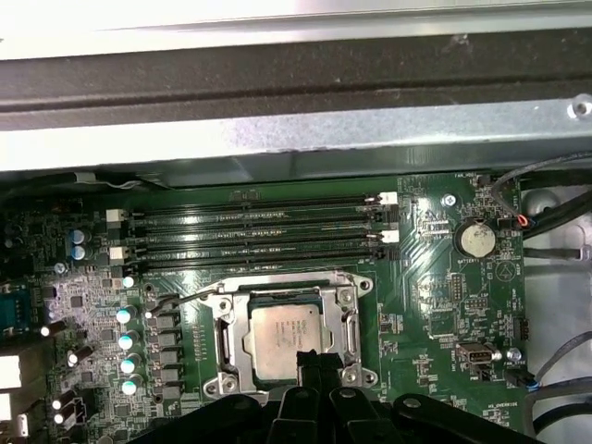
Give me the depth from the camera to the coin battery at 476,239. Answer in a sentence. The depth of the coin battery at 476,239 is 20.9 cm.
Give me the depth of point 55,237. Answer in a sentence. The depth of point 55,237 is 21.1 cm.
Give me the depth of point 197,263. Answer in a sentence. The depth of point 197,263 is 21.2 cm.
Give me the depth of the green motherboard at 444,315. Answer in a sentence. The depth of the green motherboard at 444,315 is 21.6 cm.
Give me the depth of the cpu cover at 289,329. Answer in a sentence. The depth of the cpu cover at 289,329 is 20.7 cm.
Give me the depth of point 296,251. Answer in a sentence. The depth of point 296,251 is 21.2 cm.
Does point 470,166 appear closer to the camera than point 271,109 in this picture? Nope
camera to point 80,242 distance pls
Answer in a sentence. In camera coordinates, point 80,242 has a depth of 20.4 cm.
